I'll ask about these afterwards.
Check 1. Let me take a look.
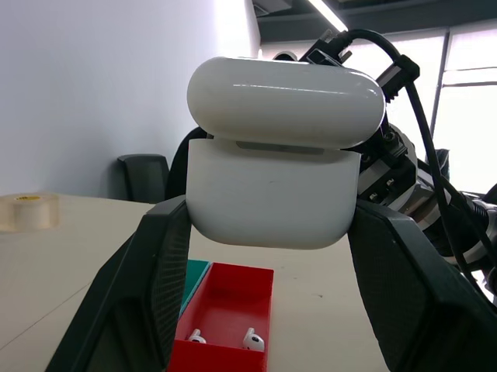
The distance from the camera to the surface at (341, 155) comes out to 8.6 cm.
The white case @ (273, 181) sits 8.6 cm from the camera.
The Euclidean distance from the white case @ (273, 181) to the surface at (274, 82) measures 2.7 cm.
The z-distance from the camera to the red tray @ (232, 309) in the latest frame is 35.6 cm.
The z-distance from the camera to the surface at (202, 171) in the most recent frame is 8.8 cm.
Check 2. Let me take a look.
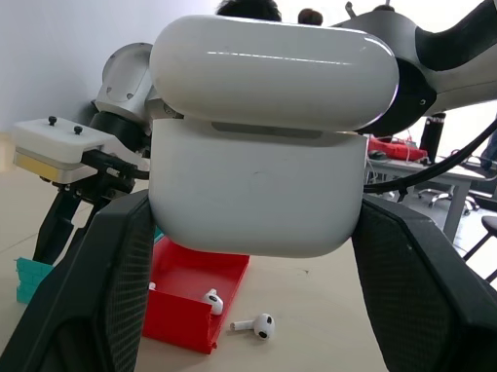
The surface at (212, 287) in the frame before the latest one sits 39.5 cm from the camera.
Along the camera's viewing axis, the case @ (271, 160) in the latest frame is 8.7 cm out.
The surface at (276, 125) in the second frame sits 8.5 cm from the camera.
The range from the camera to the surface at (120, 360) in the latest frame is 6.7 cm.
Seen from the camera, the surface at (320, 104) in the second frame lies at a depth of 7.9 cm.
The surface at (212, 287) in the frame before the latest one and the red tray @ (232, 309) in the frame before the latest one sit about 5.0 cm from each other.
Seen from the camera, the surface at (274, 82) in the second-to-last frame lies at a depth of 7.3 cm.
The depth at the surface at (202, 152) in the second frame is 8.6 cm.
